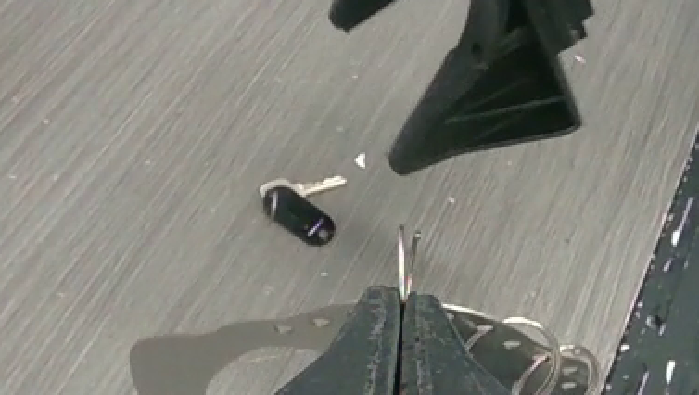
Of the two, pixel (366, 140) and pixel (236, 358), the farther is pixel (366, 140).
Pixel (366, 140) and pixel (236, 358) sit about 166 millimeters from each other.
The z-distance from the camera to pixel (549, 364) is 450 millimeters.
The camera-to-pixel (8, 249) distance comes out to 469 millimeters.
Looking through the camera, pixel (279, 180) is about 501 millimeters away.
